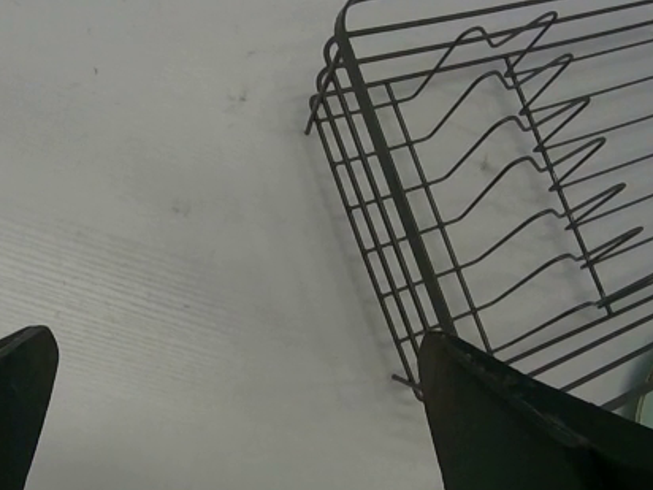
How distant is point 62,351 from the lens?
1.098ft

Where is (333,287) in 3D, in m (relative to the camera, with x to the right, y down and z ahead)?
(0.004, 0.028, 0.408)

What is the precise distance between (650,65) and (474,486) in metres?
0.552

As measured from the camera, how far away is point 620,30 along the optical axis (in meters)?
0.562

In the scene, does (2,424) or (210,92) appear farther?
(210,92)

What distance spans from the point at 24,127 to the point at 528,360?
0.368 metres

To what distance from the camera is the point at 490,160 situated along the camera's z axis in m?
0.476

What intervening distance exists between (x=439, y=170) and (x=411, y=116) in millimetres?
44

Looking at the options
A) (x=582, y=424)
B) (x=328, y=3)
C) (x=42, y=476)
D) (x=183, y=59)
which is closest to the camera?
(x=582, y=424)

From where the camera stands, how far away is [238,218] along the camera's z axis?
394 millimetres

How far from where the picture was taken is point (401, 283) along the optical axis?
0.425m

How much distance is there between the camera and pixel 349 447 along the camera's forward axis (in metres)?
0.388

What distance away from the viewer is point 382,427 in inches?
15.72

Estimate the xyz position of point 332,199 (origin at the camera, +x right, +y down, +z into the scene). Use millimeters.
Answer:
(3, -30, 422)

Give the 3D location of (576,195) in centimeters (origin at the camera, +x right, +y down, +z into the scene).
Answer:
(19.0, -3.7, 49.9)

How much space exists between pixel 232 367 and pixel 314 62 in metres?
0.219

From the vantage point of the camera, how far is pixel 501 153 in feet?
1.578

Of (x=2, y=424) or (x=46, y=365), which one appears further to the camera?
(x=46, y=365)

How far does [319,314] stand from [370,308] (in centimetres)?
3.6

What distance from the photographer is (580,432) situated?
87 mm

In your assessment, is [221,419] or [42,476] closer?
[42,476]

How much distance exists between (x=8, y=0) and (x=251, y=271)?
0.225 metres

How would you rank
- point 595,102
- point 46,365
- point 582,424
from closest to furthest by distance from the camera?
point 582,424 < point 46,365 < point 595,102
